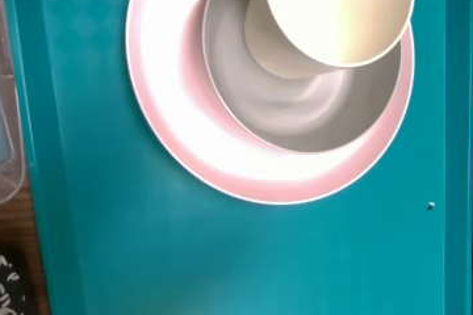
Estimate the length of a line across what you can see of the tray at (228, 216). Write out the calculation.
True span ≈ 30.1 cm
Edges: (37, 216), (471, 216)
Span in the image = 471 − 37 = 434 px
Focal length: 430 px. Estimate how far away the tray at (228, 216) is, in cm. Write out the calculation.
Depth = focal length × true span ÷ span in the image = 430 × 30.1 ÷ 434 = 29.8 cm
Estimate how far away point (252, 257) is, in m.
0.297
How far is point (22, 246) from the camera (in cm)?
25.3
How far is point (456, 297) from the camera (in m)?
0.350
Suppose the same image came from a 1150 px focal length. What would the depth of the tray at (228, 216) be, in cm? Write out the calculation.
Depth = focal length × true span ÷ span in the image = 1150 × 30.1 ÷ 434 = 79.8 cm
